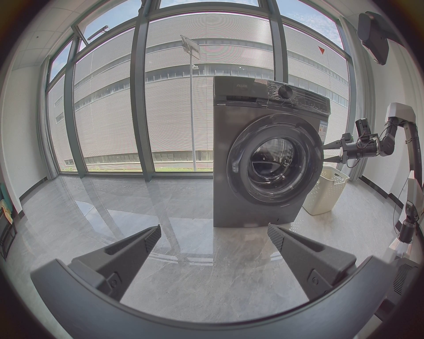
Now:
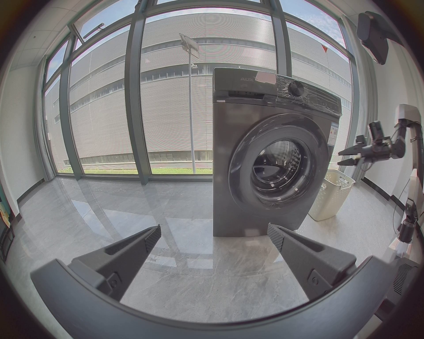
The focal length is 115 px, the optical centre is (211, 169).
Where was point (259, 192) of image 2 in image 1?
[257, 187]
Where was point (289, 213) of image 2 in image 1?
[284, 206]
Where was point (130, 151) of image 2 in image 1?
[131, 151]
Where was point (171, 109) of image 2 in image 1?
[174, 109]
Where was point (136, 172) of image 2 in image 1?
[139, 170]
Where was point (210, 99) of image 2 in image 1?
[211, 99]
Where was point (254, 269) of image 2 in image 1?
[252, 258]
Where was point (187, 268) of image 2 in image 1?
[189, 257]
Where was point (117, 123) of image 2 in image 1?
[121, 122]
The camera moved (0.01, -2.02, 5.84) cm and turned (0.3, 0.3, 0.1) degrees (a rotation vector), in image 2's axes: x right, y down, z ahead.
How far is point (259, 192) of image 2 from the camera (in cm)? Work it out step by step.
In image 1: (257, 187)
Lens distortion: small
With the camera's turn undone = (257, 187) rotated by (-0.3, -0.3, -0.1) degrees = (256, 187)
Parallax in y = 187 - 192 = -5 px, too small to triangulate
Estimated depth ~ 50.1 cm
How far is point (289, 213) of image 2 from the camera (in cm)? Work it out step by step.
In image 1: (284, 206)
Lens distortion: too large to triangulate
Estimated depth ~ 54.1 cm
